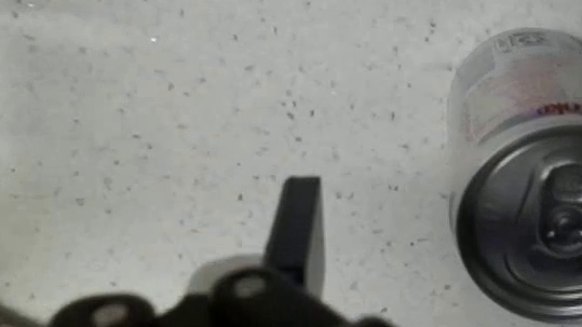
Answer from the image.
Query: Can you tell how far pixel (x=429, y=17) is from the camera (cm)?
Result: 27.7cm
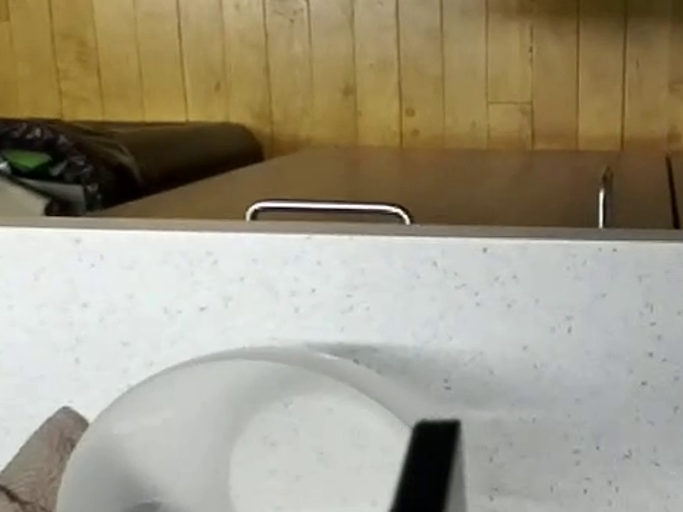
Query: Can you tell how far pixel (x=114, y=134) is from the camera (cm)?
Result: 108.5cm
